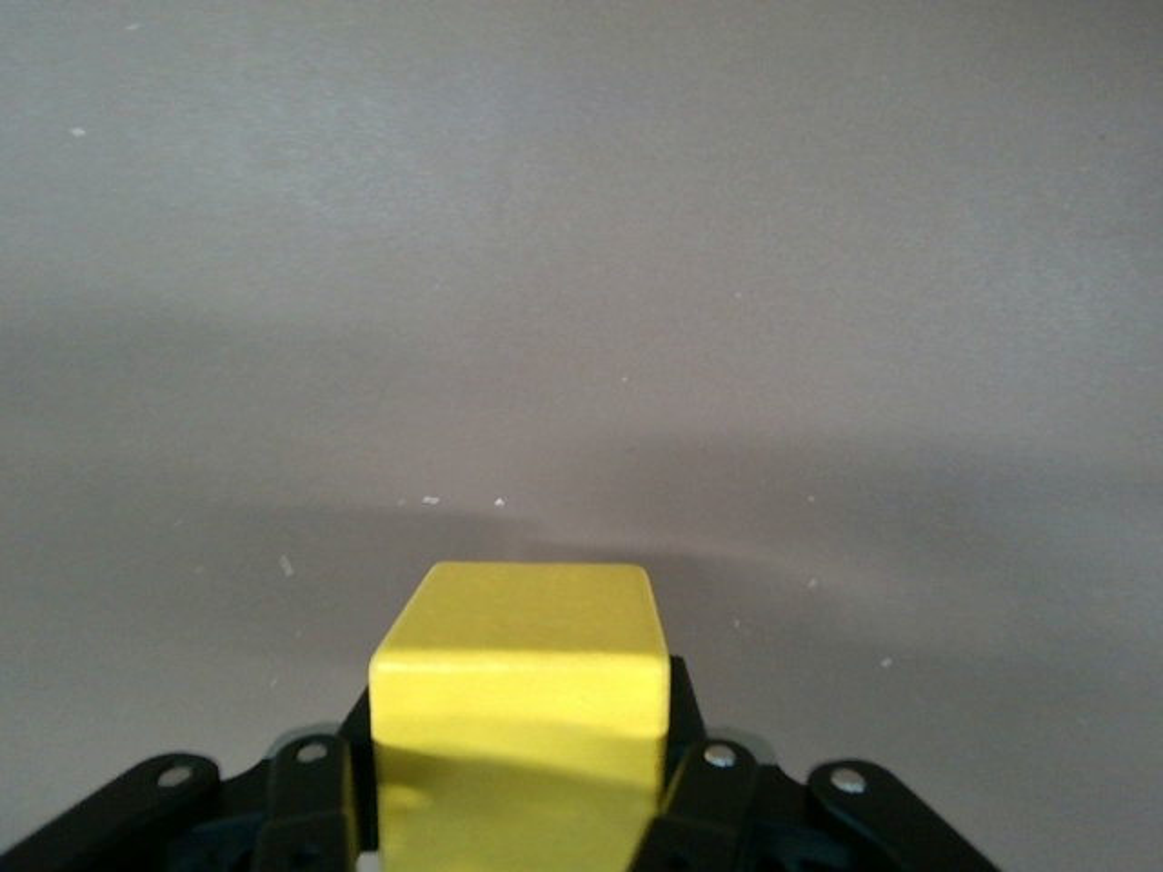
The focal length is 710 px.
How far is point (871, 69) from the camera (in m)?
0.187
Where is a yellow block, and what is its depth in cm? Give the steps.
Position in the image: (518, 680)
Endpoints: (371, 717), (667, 717)
Apparent size = 667 - 371 = 296 px
Physical size ~ 5.2 cm
Depth = focal length * physical size / apparent size = 710 * 5.2 / 296 = 12.5 cm
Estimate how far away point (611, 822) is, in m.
0.125
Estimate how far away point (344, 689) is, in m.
0.233
